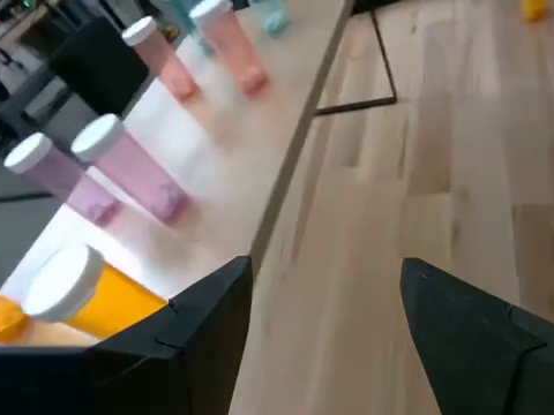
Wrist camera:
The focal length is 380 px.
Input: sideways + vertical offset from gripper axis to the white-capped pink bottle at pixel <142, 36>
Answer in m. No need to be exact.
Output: left 0.13 m, up 0.08 m
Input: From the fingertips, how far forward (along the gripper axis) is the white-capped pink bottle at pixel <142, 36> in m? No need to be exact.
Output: approximately 0.20 m
